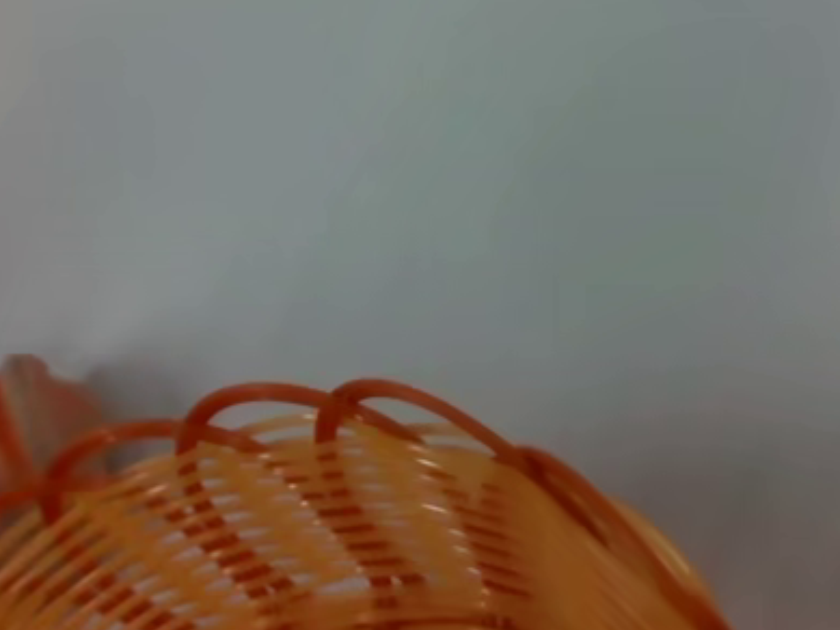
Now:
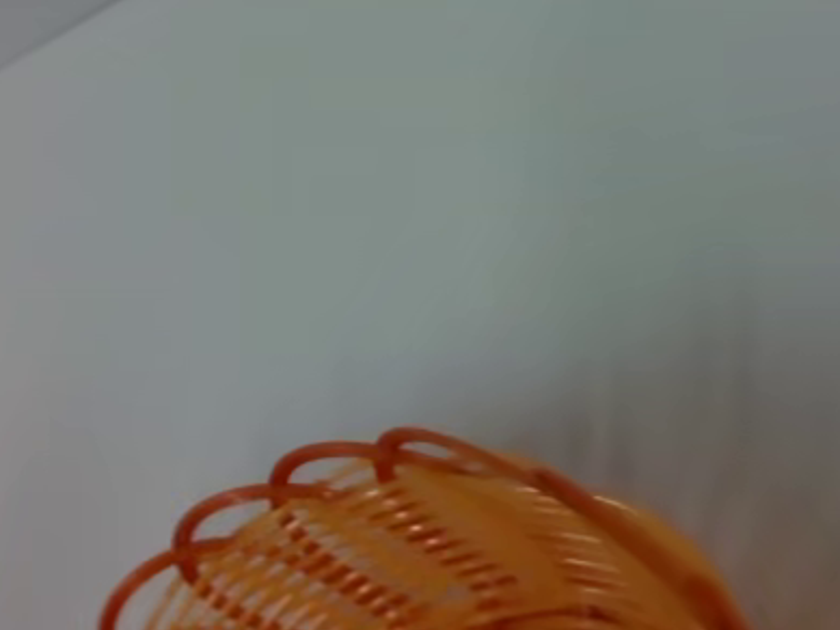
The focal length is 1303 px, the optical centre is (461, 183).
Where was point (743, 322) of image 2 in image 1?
[776, 228]
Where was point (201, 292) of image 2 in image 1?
[268, 28]
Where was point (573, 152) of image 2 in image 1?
[671, 30]
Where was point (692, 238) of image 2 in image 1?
[755, 142]
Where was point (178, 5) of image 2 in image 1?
out of view
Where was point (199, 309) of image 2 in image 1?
[262, 42]
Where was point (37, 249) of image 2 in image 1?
out of view
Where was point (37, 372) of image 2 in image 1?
[80, 42]
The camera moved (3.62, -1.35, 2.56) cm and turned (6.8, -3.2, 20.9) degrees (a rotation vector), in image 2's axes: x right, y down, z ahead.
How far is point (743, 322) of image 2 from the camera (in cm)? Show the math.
Match in image 1: (776, 228)
Lens distortion: small
Without the rotation = (776, 228) rotated by (-6.8, 3.2, -20.9) degrees = (878, 251)
Parallax in x = 878 − 743 = 135 px
Pixels from centre = 878 − 461 = 417 px
Depth = (focal length × move right − pixels from centre × move ahead) ÷ parallax = (1303 × 3.62 − 417 × 2.56) ÷ 135 = (4716.86 − 1067.52) ÷ 135 = 3649.34 ÷ 135 = 27.0 cm
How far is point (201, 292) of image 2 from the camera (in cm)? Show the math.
Match in image 1: (268, 28)
Lens distortion: small
Without the rotation = (268, 28) rotated by (-6.8, 3.2, -20.9) degrees = (327, 246)
Parallax in x = 327 − 201 = 126 px
Pixels from centre = 327 − 461 = -134 px
Depth = (focal length × move right − pixels from centre × move ahead) ÷ parallax = (1303 × 3.62 − (-134) × 2.56) ÷ 126 = (4716.86 − (-343.04)) ÷ 126 = 5059.9 ÷ 126 = 40.2 cm
